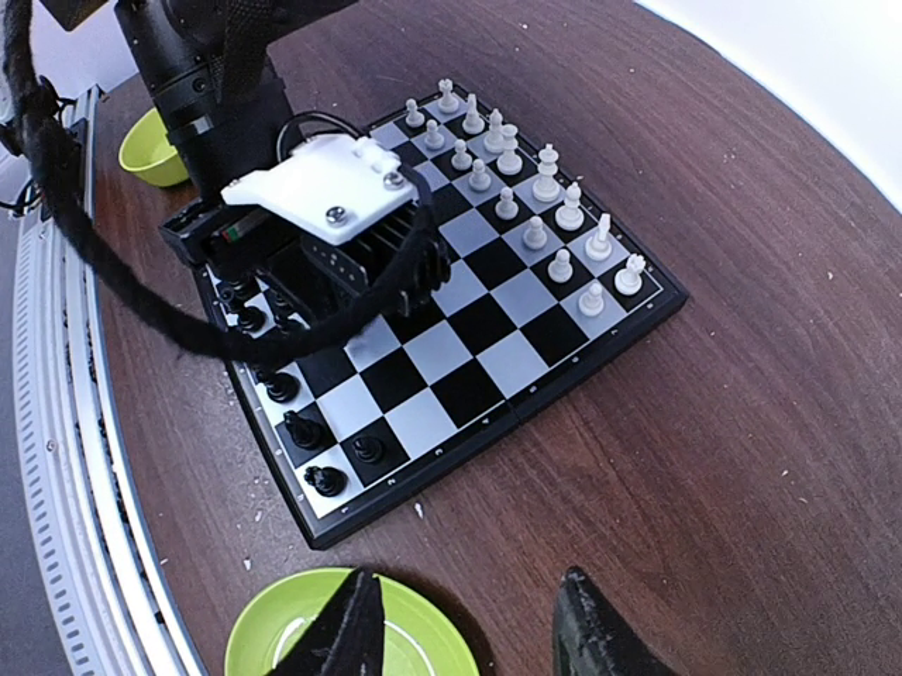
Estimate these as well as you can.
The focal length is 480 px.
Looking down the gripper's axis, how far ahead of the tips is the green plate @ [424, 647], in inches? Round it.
3
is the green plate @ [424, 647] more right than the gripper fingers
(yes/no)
no
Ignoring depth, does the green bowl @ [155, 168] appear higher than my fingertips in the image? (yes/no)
yes
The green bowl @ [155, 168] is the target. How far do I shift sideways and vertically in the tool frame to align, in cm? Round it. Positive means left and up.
[27, 8]
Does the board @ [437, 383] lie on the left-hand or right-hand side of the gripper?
left
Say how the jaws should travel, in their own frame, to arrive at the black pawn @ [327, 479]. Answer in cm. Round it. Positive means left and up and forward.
[7, -9, 14]
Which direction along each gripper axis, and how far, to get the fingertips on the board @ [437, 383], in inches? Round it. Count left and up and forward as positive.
[1, -2, 7]
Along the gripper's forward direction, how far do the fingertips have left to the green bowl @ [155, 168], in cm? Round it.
32
